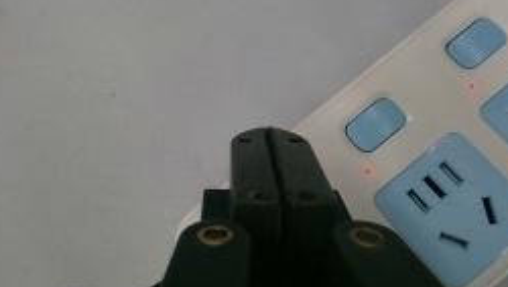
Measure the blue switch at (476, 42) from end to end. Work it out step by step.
True span: about 1.7 cm
Endpoints: (455, 60), (497, 26)
Span in the image = sqrt((497 - 455)^2 + (60 - 26)^2) = 54 px
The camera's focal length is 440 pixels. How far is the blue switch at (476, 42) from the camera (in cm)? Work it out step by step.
Depth = focal length * true span / span in the image = 440 * 1.7 / 54 = 13.9 cm
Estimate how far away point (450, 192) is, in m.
0.13
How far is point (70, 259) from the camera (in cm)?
17.3
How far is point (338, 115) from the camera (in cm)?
14.1
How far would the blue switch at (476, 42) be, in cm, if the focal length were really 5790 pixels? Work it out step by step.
Depth = focal length * true span / span in the image = 5790 * 1.7 / 54 = 182.3 cm
